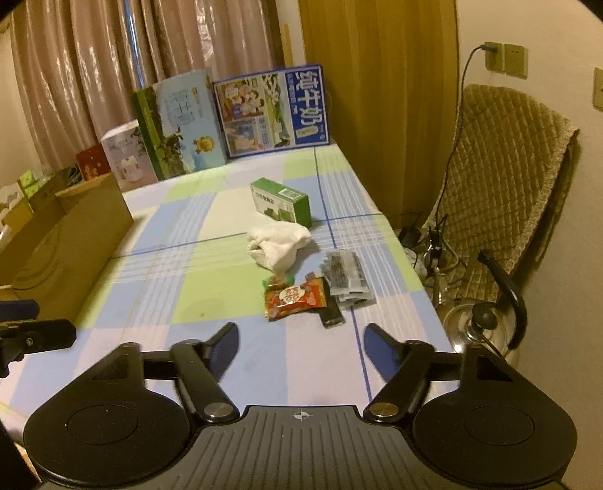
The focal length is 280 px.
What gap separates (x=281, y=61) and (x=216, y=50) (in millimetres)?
372

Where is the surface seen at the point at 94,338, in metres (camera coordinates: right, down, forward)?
(-0.298, 0.112, 0.315)

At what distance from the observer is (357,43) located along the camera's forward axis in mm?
615

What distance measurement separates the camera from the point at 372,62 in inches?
25.90

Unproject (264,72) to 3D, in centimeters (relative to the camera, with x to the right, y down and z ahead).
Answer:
(-9.3, -46.9, 58.7)

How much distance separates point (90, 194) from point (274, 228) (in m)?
0.360

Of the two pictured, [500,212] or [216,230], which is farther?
[500,212]

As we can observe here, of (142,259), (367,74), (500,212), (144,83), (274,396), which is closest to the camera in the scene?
(274,396)

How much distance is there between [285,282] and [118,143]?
0.653 metres

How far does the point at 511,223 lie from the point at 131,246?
2.837 ft

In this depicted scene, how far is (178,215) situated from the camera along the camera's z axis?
54.2 centimetres

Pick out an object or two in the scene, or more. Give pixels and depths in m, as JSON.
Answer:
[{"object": "box", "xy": [72, 234], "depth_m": 0.353}, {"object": "cloth", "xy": [281, 243], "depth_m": 0.362}, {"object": "sachets", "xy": [345, 273], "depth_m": 0.320}, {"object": "red foil snack packet", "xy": [295, 298], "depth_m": 0.316}]

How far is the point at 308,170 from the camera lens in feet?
2.000

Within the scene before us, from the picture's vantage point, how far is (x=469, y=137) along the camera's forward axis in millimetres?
666

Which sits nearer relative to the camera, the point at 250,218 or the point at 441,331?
the point at 441,331

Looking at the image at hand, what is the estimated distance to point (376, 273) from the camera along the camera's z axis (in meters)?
0.350

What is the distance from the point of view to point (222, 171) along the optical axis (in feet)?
2.249

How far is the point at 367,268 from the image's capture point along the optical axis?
360mm
